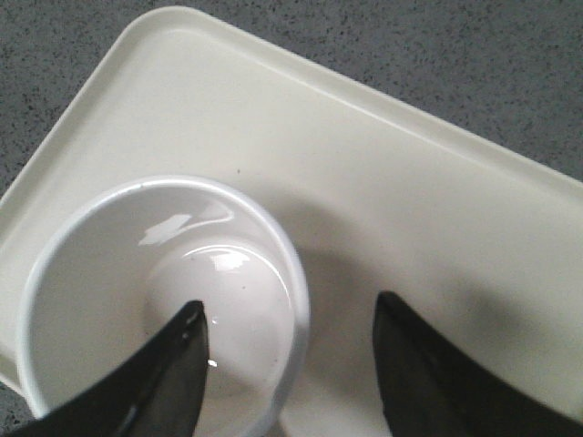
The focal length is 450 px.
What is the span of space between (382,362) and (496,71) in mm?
212

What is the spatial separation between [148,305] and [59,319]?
0.071m

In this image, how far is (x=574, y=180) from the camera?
0.225 metres

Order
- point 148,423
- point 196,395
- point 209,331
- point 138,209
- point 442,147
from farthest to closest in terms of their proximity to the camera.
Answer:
point 442,147
point 209,331
point 138,209
point 196,395
point 148,423

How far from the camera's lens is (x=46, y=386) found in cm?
14.5

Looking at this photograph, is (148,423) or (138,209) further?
(138,209)

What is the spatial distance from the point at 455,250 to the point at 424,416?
0.536ft

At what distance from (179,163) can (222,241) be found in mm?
53

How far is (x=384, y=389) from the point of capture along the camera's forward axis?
0.107 meters

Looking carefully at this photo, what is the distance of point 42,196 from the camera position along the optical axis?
0.820 ft

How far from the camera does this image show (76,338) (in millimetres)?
163

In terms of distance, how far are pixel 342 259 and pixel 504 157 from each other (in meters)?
0.098

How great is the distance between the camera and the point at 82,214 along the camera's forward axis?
15.4 centimetres

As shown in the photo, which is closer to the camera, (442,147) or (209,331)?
(209,331)

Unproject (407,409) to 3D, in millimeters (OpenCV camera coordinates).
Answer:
(24, 40, 91)

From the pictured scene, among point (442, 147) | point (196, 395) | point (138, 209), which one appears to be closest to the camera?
point (196, 395)

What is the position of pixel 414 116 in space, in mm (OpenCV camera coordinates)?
(68, -49, 242)

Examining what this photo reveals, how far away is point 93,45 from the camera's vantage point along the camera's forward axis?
0.907ft

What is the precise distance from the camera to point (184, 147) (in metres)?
0.254

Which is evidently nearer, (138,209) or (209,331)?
(138,209)

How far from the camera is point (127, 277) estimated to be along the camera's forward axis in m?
0.202

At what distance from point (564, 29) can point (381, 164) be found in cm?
13.8

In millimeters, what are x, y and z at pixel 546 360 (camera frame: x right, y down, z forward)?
(123, 73, 216)
